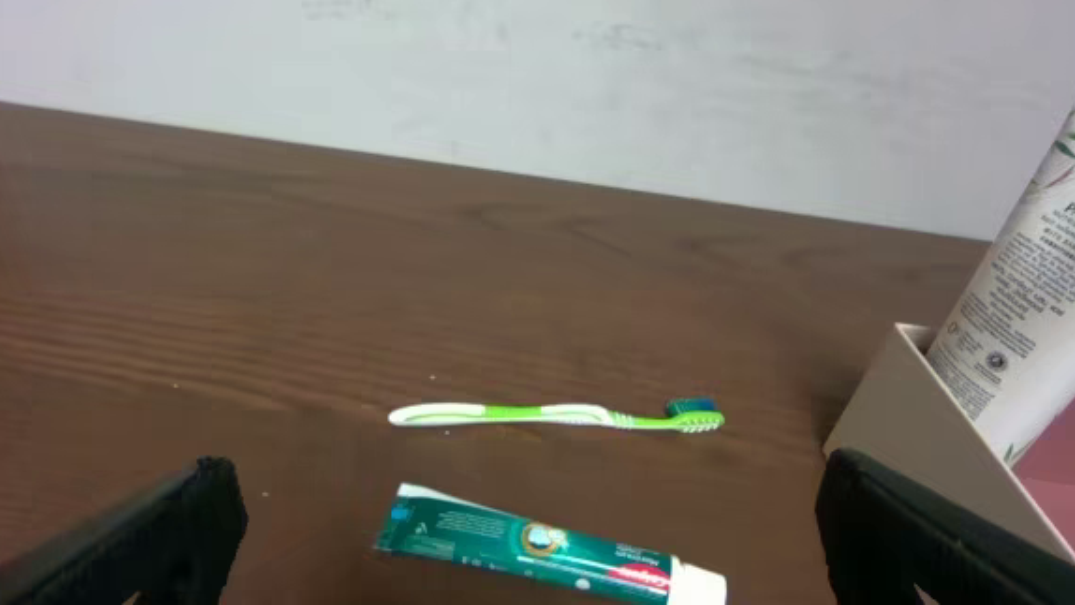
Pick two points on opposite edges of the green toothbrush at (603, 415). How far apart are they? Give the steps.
Physical size ≈ 18.8 cm
Opposite edges: (390, 415), (721, 415)
Size in pixels = 721 - 390 = 331 px
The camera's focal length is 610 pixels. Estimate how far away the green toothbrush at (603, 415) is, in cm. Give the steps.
Depth = focal length × physical size / size in pixels = 610 × 18.8 / 331 = 34.6 cm
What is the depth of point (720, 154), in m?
0.593
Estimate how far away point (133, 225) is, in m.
0.443
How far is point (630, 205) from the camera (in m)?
0.588
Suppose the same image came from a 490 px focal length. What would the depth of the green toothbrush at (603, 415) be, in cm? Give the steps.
Depth = focal length × physical size / size in pixels = 490 × 18.8 / 331 = 27.8 cm
